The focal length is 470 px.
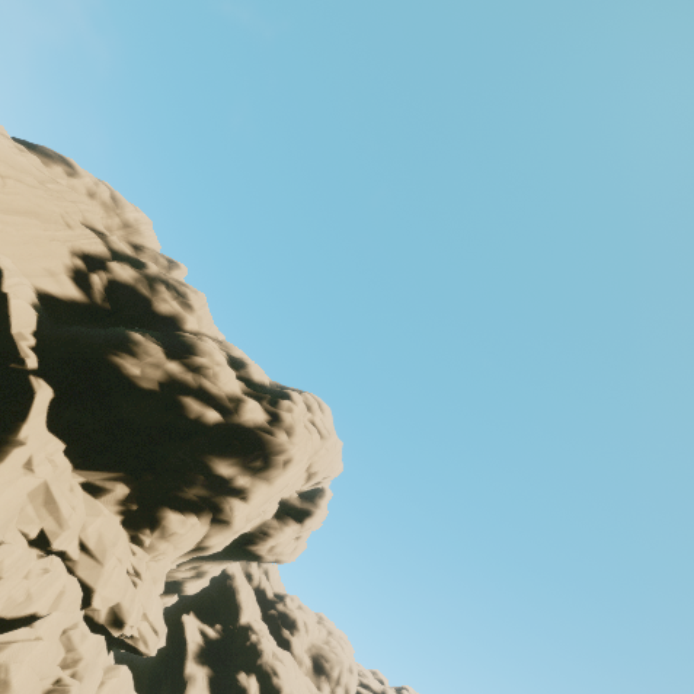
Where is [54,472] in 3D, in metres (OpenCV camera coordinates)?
(-11.73, 5.02, 17.21)

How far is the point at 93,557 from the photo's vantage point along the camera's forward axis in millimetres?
16394

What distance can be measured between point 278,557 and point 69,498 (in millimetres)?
17145

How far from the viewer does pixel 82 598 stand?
49.8 ft

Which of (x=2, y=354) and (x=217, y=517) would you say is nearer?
(x=2, y=354)

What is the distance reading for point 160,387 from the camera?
21.8 m

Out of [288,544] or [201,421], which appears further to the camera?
[288,544]

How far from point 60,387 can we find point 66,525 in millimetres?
6037

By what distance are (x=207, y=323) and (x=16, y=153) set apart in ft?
50.0

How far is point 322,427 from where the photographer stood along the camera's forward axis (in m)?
30.7

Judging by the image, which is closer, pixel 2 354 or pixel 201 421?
pixel 2 354

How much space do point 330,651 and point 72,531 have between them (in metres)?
40.6

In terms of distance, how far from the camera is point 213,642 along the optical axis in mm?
36294

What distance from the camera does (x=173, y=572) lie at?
1159 inches

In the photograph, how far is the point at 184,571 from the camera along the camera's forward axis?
29.4 m

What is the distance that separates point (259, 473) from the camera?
24.2 meters

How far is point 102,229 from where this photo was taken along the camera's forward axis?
32.7m

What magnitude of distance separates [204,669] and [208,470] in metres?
21.7

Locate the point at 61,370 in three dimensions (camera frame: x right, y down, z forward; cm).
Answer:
(-1258, 108, 1936)

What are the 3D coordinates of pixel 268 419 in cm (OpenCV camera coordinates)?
(-461, 423, 2571)

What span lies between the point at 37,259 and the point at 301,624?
42.1 m

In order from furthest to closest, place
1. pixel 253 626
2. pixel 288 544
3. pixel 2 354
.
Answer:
pixel 253 626 > pixel 288 544 > pixel 2 354

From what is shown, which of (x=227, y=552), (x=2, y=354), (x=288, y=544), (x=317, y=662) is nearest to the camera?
(x=2, y=354)
